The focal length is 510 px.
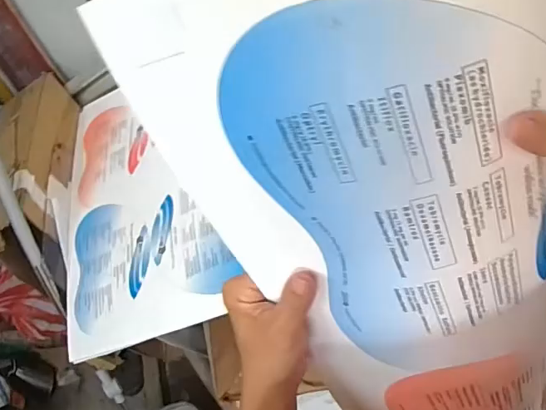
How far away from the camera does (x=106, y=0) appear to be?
0.776ft

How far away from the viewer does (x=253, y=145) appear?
10.94 inches

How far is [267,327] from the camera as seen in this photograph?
36.8cm

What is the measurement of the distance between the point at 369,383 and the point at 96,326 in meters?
0.714

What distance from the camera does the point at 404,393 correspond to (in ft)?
1.400

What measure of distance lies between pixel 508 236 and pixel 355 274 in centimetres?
10.3

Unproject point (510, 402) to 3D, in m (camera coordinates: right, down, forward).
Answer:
(0.227, 0.207, 0.449)

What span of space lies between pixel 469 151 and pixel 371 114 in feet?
0.187

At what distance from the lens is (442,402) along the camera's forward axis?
42.9cm

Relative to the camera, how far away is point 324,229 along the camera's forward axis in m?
0.311

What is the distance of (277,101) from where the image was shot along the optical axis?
25.3 cm

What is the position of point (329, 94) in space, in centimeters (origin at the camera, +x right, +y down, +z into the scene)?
(2.6, -5.3, 24.3)

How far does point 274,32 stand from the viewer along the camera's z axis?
0.742ft

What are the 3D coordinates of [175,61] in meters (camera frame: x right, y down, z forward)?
(-0.053, -0.070, 0.252)

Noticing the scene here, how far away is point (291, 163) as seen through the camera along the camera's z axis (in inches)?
10.95
